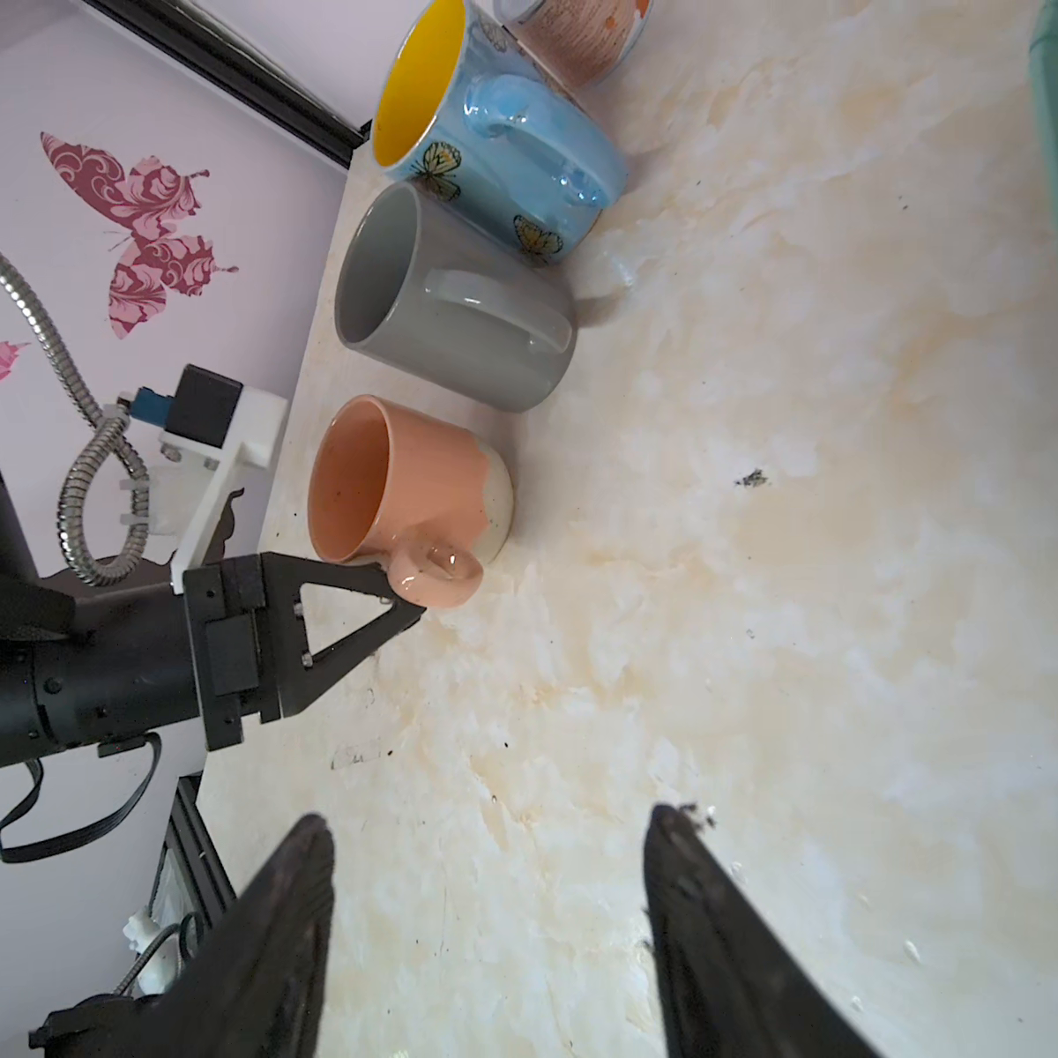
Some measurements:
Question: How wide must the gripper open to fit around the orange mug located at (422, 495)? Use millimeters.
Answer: 75

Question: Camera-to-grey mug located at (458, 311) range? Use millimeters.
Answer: 285

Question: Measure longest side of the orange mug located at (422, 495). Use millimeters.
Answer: 120

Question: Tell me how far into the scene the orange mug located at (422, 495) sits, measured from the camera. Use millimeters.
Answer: 290

